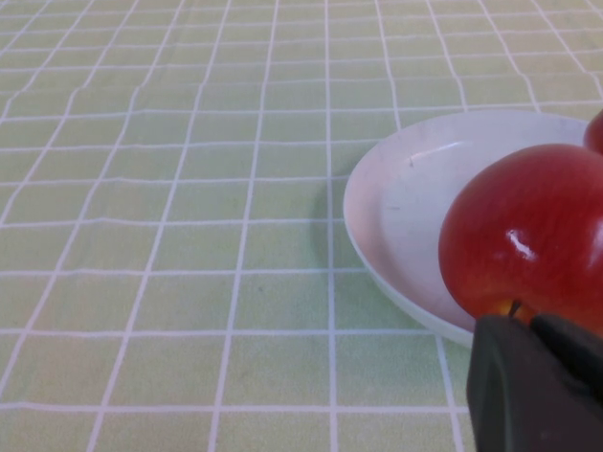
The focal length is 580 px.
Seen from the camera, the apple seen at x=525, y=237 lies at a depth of 9 inches.
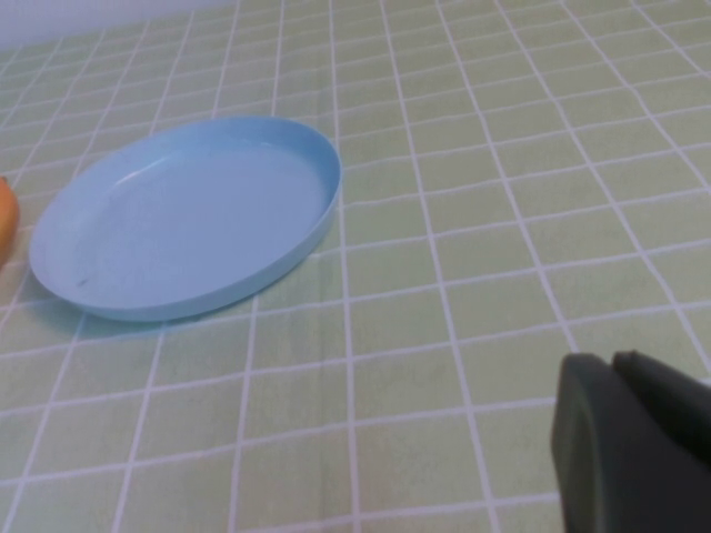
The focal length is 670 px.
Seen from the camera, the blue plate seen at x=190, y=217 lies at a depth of 16 inches.
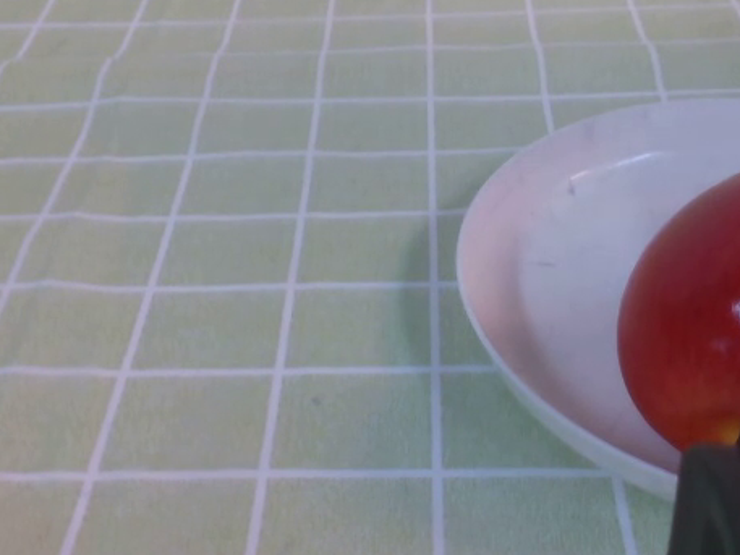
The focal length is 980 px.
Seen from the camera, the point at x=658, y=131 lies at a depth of 14 inches.
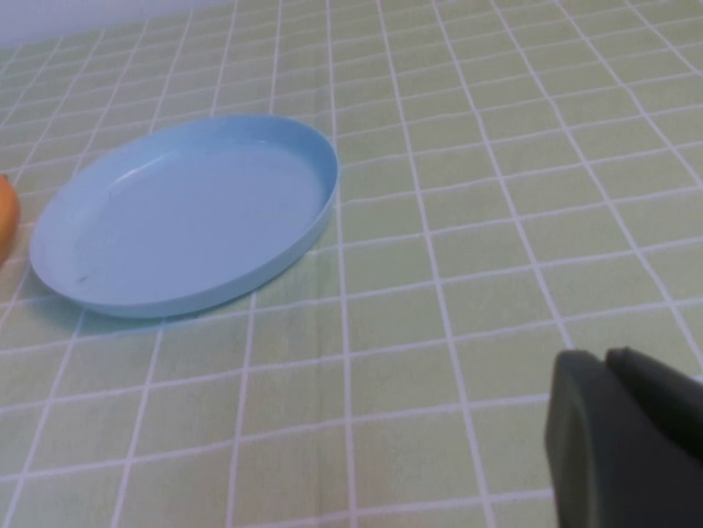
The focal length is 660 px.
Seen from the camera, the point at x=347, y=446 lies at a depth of 11 inches.
